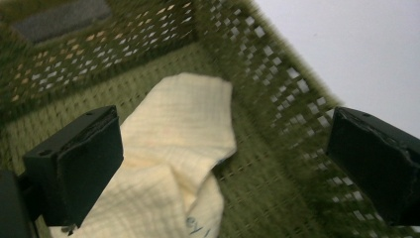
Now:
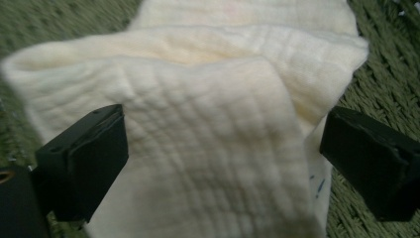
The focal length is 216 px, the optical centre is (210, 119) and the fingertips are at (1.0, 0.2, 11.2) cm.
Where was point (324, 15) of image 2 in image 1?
[217, 133]
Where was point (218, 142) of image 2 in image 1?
[146, 208]
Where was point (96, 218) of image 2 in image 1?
out of view
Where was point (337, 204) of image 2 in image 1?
out of view
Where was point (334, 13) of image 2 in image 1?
[222, 132]
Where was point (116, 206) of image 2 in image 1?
out of view
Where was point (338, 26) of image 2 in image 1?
[226, 138]
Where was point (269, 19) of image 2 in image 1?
[188, 135]
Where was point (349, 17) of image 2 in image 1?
[229, 134]
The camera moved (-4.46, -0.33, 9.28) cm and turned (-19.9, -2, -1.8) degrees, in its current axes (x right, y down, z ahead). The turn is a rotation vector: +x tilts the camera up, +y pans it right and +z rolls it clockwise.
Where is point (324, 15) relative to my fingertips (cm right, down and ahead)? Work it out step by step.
Match in image 1: (217, 133)
Lens distortion: small
Without the rotation = (217, 133) rotated by (19.9, 2, 1.8) degrees = (226, 57)
Disparity in x = 226 − 324 = -98 px
Pixels from centre = 226 − 210 = 16 px
Depth = (focal length × move right − pixels from centre × move ahead) ÷ disparity = (216 × (-4.46) − 16 × 9.28) ÷ (-98) = (-963.36 − 148.48) ÷ (-98) = -1111.84 ÷ (-98) = 11.3 cm
Right of the camera = (x − centre x) × depth ÷ focal length = (324 − 210) × 11.3 ÷ 216 = 6.0 cm
Down from the camera = (y − centre y) × depth ÷ focal length = (15 − 119) × 11.3 ÷ 216 = -5.4 cm
Offset = (right, down, depth) − fingertips = (6.0, -5.4, 11.3) − (1.0, 0.2, 11.2) = (5.0, -5.6, 0.1) cm
Between the fingers? no
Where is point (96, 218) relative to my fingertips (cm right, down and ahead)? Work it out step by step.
Match in image 1: out of view, so can't triangulate
Estimated depth ≈ 11.2 cm
Right of the camera = (x − centre x) × depth ÷ focal length = (96 − 210) × 11.2 ÷ 216 = -5.9 cm
Down from the camera = (y − centre y) × depth ÷ focal length = (218 − 119) × 11.2 ÷ 216 = 5.1 cm
Offset = (right, down, depth) − fingertips = (-5.9, 5.1, 11.2) − (1.0, 0.2, 11.2) = (-6.9, 4.9, 0.0) cm
Between the fingers? no
